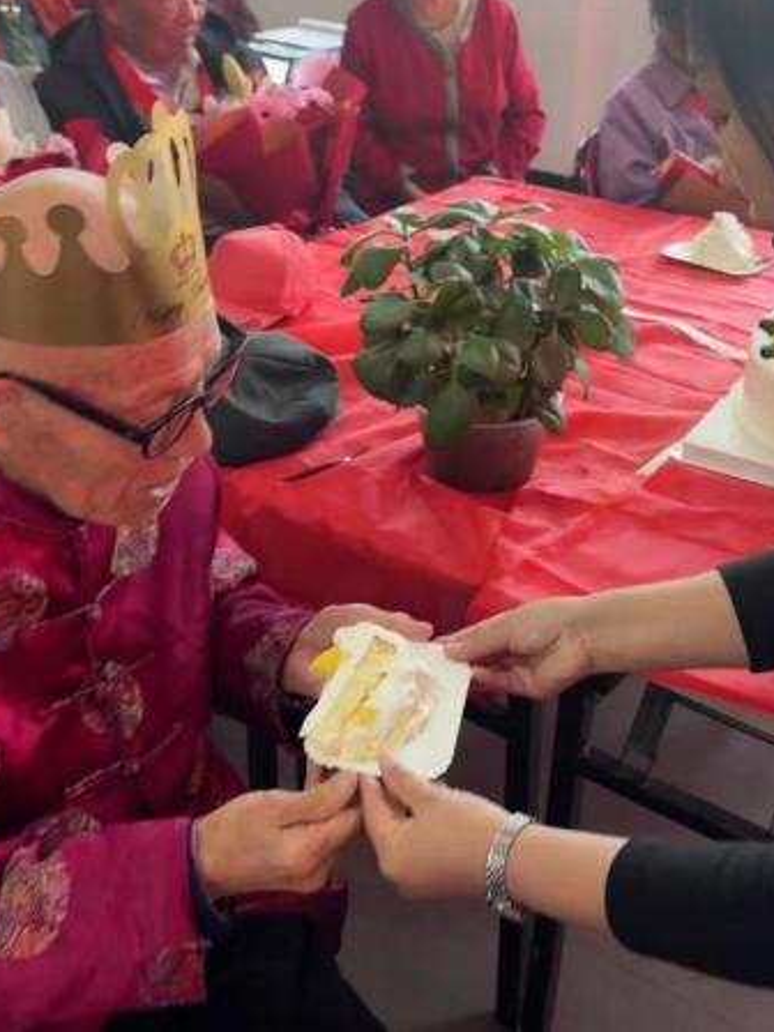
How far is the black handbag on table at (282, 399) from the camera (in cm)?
179.5
